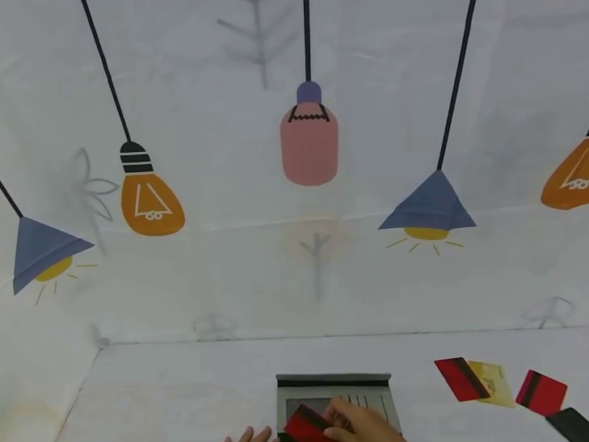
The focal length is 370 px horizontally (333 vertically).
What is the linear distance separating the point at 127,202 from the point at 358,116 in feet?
1.181

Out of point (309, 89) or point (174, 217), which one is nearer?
point (309, 89)

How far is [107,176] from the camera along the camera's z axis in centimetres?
52.6

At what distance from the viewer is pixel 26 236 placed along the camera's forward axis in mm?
508

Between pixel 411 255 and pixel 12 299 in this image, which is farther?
pixel 411 255

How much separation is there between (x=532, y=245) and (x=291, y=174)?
405 millimetres

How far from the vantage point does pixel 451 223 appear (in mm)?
593

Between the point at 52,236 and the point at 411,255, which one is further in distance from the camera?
the point at 411,255

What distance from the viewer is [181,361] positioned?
0.695 metres

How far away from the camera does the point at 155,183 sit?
52.8cm

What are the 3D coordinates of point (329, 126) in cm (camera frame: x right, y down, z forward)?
(4.4, -13.6, 49.4)

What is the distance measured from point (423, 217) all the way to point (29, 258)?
60.6cm

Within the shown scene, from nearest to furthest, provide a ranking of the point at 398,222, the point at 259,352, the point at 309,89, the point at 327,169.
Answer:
1. the point at 309,89
2. the point at 327,169
3. the point at 398,222
4. the point at 259,352

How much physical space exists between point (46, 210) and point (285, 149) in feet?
1.212

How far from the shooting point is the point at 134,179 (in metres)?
0.524

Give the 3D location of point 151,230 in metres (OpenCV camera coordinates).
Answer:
(-0.231, 0.017, 0.574)

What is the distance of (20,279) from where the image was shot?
1.681 feet

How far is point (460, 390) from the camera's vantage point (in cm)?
63.5

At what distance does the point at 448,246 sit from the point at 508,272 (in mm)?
127

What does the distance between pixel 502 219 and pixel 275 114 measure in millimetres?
383

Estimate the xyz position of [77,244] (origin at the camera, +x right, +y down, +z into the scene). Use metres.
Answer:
(-0.362, 0.042, 0.579)

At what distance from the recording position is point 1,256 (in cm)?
48.1

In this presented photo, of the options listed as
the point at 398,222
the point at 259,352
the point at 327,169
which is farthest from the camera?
the point at 259,352
